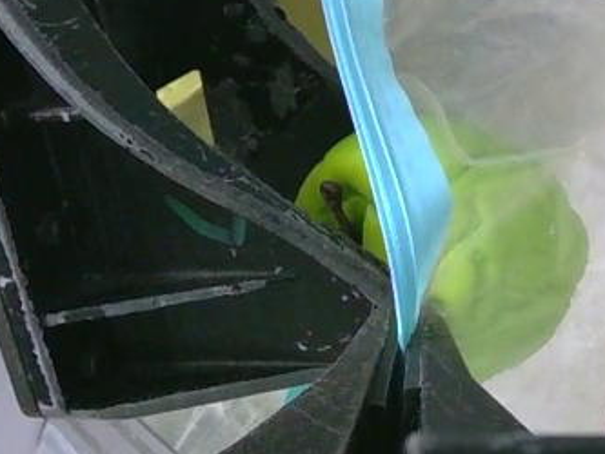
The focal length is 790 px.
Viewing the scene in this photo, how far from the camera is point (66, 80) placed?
141mm

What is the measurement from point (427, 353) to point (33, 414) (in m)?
0.087

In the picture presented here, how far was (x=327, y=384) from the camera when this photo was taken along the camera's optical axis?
0.110 m

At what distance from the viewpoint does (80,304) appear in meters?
0.163

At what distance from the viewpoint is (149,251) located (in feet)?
0.541

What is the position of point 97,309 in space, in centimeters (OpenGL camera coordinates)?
(-3.8, -1.6, -16.1)

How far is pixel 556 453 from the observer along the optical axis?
0.110 ft

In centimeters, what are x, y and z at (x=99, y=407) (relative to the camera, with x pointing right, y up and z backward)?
(-4.0, -3.6, -16.7)

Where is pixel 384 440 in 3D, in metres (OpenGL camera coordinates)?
(0.009, -0.024, -0.088)

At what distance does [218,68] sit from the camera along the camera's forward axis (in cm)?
22.6

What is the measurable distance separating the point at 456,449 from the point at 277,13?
20.5 cm

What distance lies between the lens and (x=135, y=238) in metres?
0.165

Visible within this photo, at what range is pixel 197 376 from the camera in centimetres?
17.1

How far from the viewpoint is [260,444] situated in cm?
9.1

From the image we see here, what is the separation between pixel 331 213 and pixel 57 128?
6.9 cm
